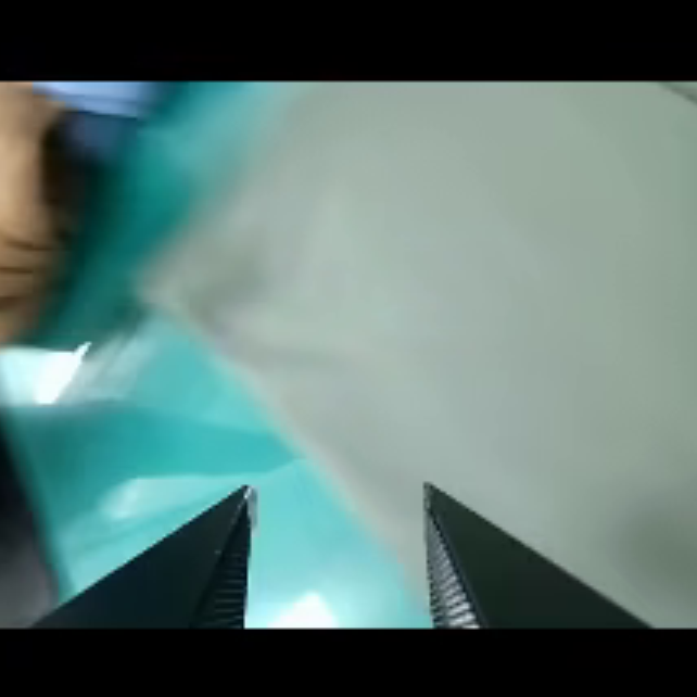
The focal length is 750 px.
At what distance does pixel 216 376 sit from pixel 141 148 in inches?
5.00

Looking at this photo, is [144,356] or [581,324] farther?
[144,356]

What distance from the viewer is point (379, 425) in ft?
0.926

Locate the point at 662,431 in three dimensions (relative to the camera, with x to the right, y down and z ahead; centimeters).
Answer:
(9.0, 2.4, 21.9)

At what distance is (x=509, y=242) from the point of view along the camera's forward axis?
0.251 metres

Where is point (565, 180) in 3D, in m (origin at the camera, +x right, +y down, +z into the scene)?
(0.067, -0.052, 0.240)

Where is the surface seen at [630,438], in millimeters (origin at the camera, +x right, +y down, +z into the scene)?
(83, 27, 225)

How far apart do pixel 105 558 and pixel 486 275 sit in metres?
0.283

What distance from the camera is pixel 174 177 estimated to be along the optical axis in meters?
0.364

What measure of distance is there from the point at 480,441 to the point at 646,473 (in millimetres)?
54

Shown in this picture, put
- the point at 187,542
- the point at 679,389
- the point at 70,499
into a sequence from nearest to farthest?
the point at 187,542
the point at 679,389
the point at 70,499

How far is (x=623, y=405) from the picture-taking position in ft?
0.742

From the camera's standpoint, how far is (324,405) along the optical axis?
11.89 inches

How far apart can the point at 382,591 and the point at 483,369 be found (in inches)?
3.77

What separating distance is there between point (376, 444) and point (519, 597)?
0.172 metres

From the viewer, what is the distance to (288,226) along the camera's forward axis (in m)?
0.315

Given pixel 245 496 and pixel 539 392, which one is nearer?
pixel 245 496

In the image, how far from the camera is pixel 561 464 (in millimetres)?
237

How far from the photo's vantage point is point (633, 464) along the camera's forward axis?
22.4cm

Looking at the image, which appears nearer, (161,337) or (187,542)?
(187,542)

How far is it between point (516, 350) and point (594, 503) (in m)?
0.054

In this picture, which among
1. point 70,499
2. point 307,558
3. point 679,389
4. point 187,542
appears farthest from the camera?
point 70,499

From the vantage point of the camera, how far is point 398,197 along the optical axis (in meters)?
0.280
